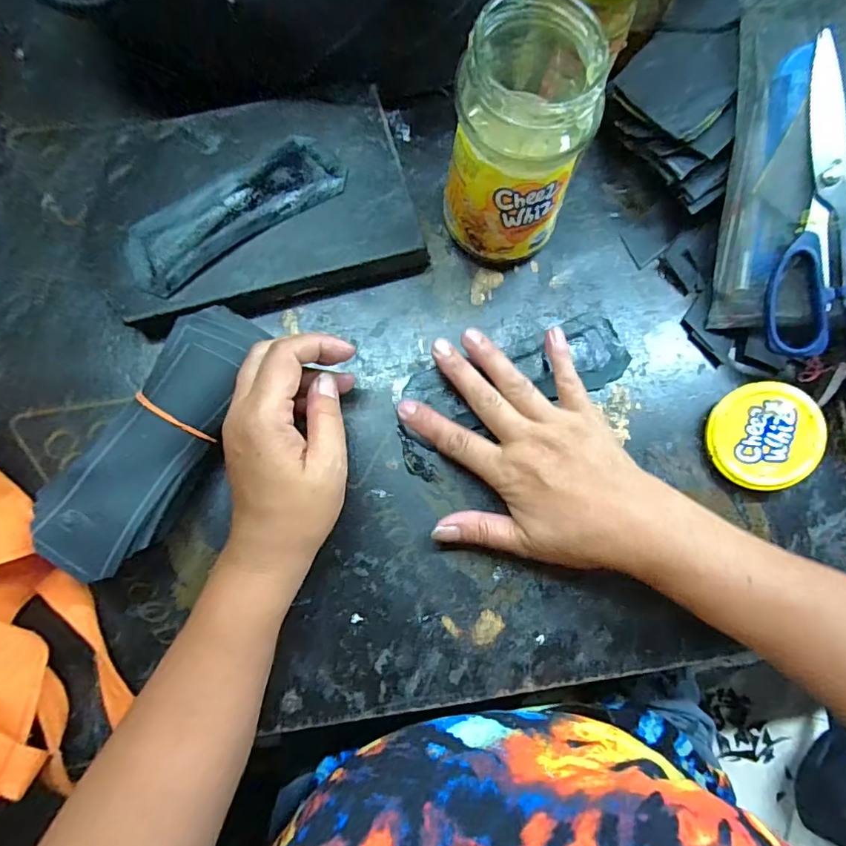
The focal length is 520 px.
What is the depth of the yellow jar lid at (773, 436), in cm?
35.1
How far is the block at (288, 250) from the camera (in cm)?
34.9
